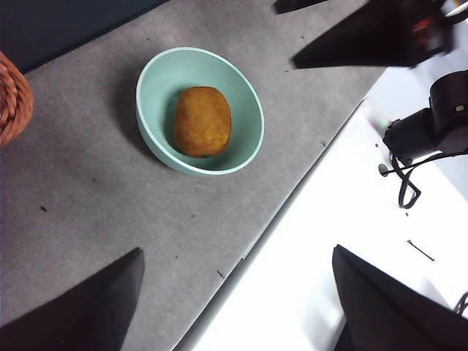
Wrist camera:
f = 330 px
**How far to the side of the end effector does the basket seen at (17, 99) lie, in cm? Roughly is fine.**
left by 14 centimetres

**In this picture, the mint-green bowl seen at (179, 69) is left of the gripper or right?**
left

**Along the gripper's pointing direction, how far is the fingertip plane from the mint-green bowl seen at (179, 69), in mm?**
232 millimetres

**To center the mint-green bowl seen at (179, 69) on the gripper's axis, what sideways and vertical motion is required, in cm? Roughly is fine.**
left by 6 centimetres; up by 6 centimetres

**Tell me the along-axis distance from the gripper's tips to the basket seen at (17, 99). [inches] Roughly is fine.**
4 inches

